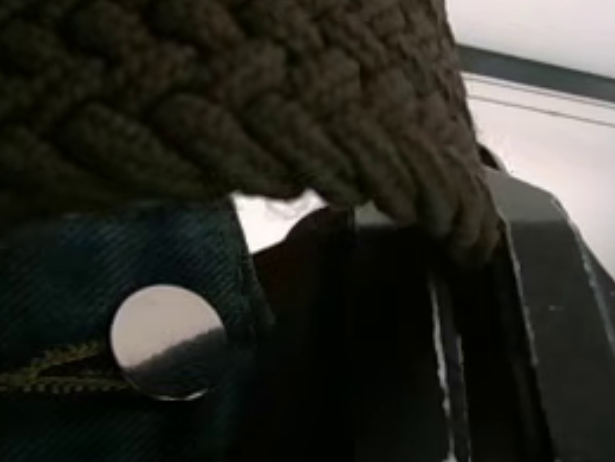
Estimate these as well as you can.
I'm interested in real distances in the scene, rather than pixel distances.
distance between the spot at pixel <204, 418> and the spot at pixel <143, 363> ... 0.01 metres
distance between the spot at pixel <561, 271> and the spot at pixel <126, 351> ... 0.04 metres
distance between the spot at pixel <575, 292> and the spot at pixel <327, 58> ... 0.03 metres
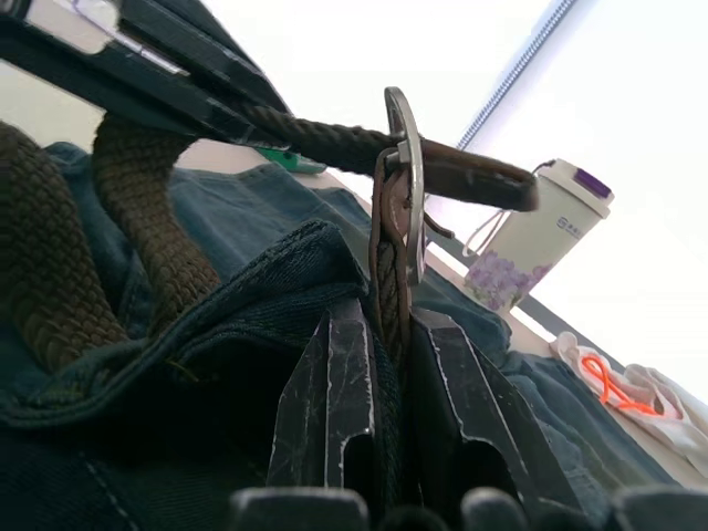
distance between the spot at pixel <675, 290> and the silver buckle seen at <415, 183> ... 0.75 metres
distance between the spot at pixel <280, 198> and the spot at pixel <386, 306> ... 0.30 metres
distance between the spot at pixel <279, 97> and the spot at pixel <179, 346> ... 0.07 metres
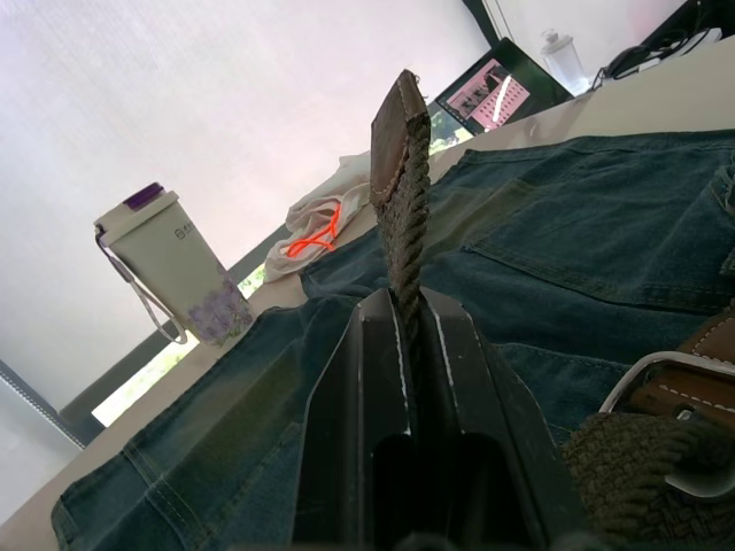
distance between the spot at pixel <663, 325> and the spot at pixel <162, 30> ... 0.86 metres
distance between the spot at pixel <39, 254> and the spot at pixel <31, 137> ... 0.17 metres
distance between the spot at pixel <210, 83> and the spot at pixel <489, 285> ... 0.73 metres
